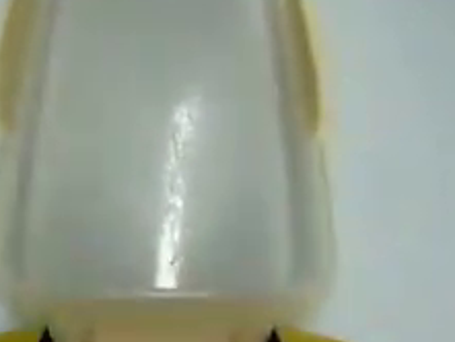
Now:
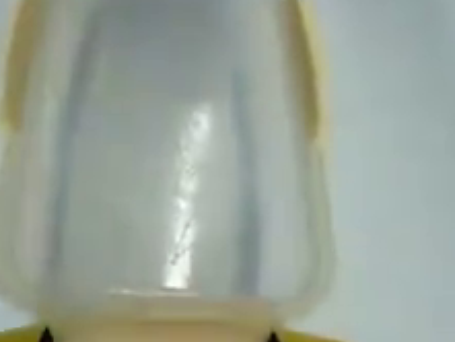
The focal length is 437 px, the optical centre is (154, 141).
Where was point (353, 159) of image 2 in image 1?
[397, 183]
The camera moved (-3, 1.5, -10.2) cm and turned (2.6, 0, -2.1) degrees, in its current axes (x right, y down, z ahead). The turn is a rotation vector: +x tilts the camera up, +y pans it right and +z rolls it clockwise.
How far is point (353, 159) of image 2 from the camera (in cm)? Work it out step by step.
Same point in image 1: (397, 183)
Lens distortion: too large to triangulate
Estimated depth: about 24.8 cm
